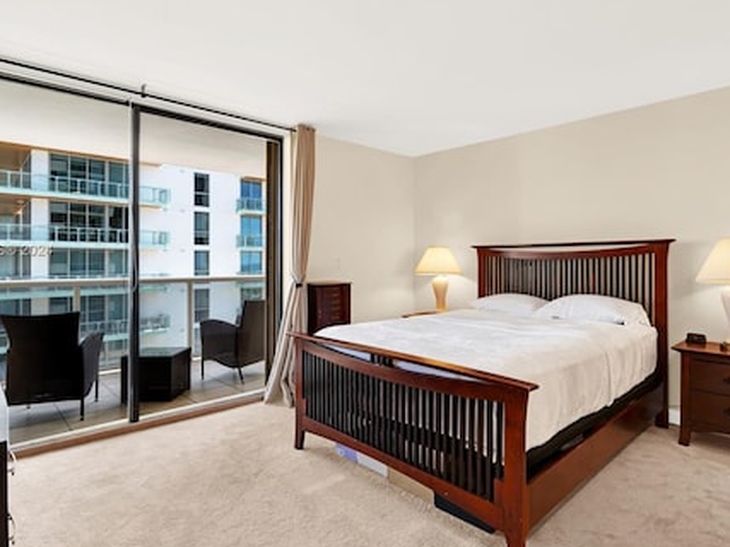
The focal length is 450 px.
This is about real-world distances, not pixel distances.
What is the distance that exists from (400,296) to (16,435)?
3.54 meters

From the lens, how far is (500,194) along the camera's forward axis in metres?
4.39

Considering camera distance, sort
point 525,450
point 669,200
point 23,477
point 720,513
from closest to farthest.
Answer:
point 525,450 < point 720,513 < point 23,477 < point 669,200

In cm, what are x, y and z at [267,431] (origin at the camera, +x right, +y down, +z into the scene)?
(-69, 113, 331)

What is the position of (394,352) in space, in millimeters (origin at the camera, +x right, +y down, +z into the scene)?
(159, 414, 2374)

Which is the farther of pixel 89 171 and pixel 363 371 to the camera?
pixel 89 171

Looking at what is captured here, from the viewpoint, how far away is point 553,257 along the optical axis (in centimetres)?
391

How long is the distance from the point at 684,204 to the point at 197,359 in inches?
176

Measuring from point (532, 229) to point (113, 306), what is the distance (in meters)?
3.81

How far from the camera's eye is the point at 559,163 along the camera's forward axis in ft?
12.9

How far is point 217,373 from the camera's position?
15.0 ft

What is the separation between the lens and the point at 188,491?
2503 mm

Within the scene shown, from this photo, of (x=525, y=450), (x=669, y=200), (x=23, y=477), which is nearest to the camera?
(x=525, y=450)

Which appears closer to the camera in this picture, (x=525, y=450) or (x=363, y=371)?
(x=525, y=450)

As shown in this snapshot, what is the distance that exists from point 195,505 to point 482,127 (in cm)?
366

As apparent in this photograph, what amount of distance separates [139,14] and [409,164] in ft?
11.3

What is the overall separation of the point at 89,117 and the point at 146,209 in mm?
801

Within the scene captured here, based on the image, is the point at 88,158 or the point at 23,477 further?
the point at 88,158

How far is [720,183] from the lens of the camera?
3063 millimetres

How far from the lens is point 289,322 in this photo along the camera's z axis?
402 centimetres

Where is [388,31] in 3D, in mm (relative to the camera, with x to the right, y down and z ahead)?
(134, -1319, 2353)

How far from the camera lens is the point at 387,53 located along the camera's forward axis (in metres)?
2.63

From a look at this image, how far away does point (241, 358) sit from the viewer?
4318mm
